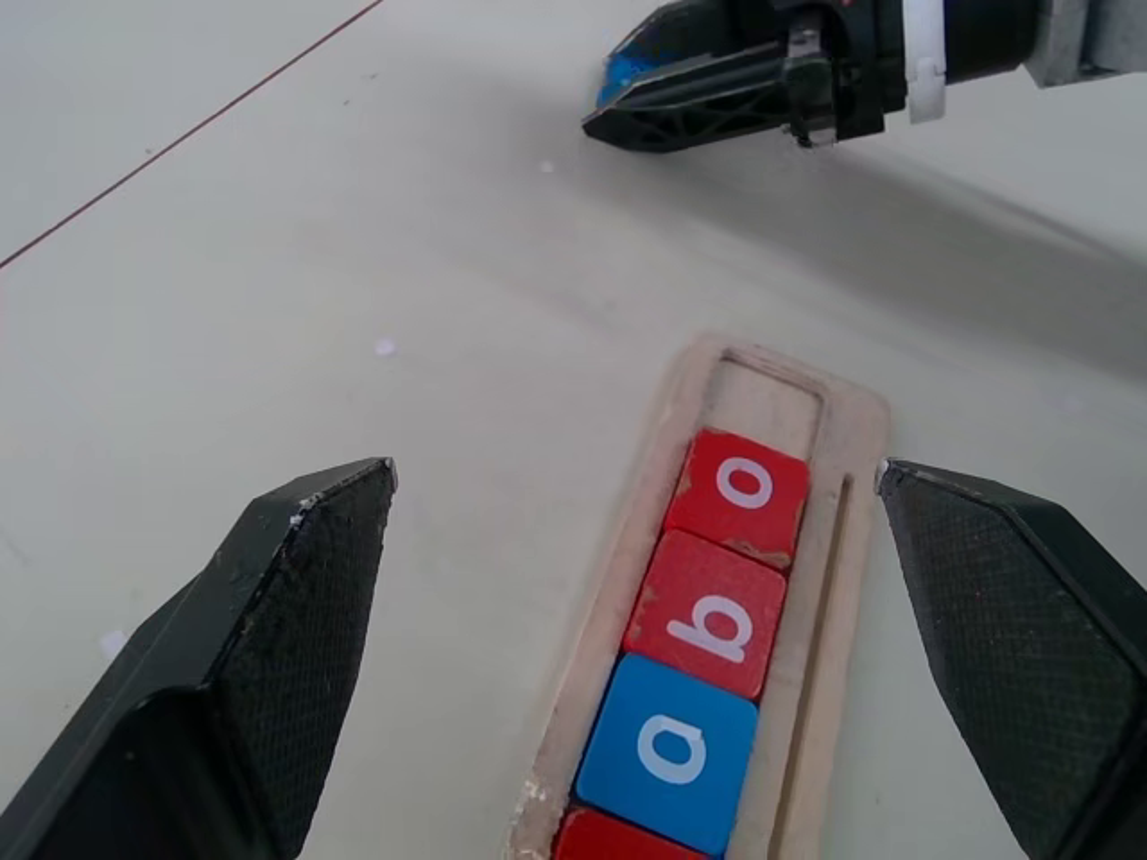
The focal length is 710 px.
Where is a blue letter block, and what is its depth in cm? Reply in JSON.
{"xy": [671, 744], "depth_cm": 14.0}
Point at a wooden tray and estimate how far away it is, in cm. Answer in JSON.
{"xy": [742, 389], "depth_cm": 20.0}
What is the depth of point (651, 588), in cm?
15.7
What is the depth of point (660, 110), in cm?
22.6
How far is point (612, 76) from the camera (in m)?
0.247
